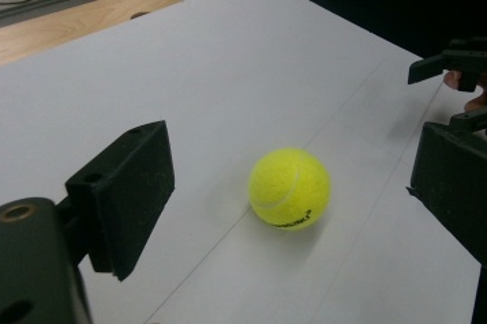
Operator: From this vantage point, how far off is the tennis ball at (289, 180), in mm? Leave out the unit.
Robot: 215
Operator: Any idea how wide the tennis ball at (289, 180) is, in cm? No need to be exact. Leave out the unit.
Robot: 6
